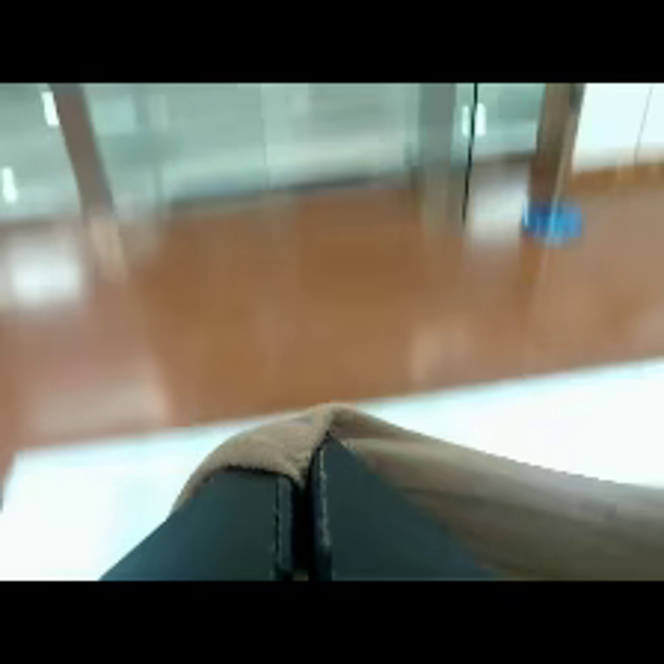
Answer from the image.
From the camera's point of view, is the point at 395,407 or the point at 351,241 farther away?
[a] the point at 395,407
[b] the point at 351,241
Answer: b
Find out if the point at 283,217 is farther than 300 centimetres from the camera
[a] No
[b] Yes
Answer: a
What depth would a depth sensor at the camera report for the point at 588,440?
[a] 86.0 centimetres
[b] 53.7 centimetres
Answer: a
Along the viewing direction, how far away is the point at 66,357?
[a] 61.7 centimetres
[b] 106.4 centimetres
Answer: b
